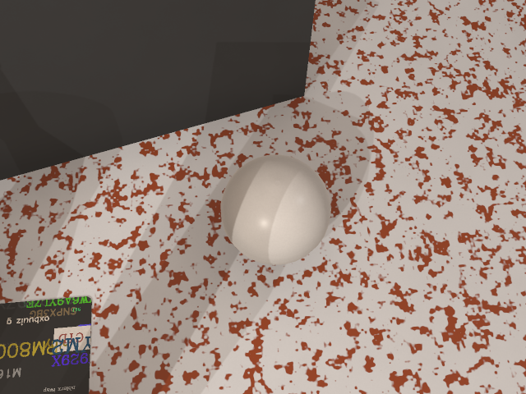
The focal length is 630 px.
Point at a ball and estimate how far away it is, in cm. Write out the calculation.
Location: (275, 209)
Edge pixels: (236, 248), (314, 170)
Apparent size = √((314 − 236)² + (248 − 170)²) = 110 px
Physical size ≈ 5.4 cm
Depth = focal length × physical size / apparent size = 630 × 5.4 / 110 = 30.9 cm
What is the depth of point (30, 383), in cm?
31.0
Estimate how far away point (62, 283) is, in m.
0.335
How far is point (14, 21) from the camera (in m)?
0.270
